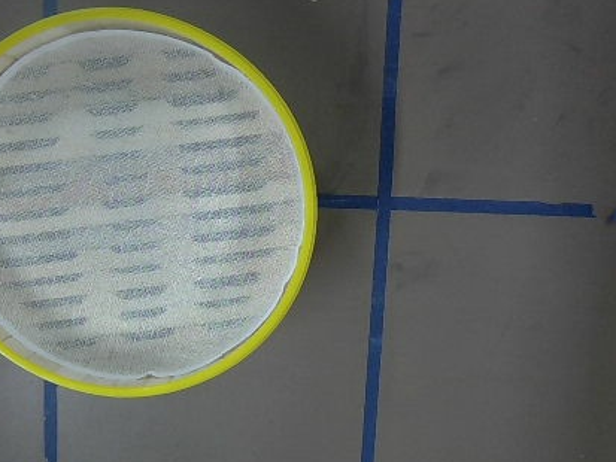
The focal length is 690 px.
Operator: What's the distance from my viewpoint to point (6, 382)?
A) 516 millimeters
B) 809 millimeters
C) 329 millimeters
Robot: A) 516 millimeters
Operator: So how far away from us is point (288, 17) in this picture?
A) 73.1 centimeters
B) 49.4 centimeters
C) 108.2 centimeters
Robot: B) 49.4 centimeters
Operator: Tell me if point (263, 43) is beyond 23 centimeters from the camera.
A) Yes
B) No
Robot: A) Yes
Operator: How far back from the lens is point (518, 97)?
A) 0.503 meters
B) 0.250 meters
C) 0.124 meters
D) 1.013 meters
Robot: A) 0.503 meters
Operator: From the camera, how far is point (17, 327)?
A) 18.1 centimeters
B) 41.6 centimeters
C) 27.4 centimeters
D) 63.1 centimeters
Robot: B) 41.6 centimeters
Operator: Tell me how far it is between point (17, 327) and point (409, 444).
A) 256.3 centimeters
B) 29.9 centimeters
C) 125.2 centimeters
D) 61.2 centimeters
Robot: B) 29.9 centimeters
